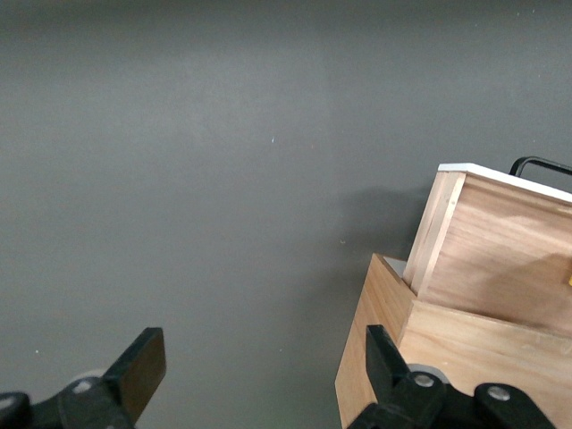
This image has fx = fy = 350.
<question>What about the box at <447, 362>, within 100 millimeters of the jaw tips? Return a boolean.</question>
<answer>False</answer>
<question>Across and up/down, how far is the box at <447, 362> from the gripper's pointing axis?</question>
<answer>Right by 191 millimeters, then down by 122 millimeters</answer>
